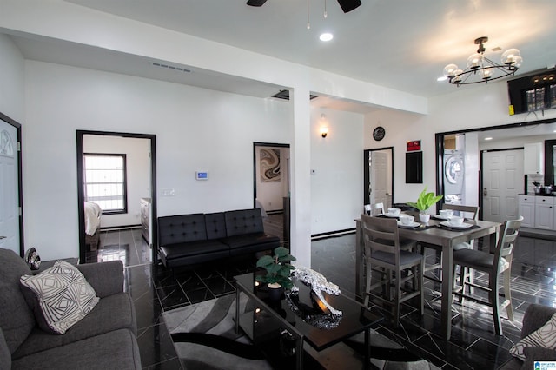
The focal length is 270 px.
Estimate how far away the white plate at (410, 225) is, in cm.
282.2
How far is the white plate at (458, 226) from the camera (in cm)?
278.9
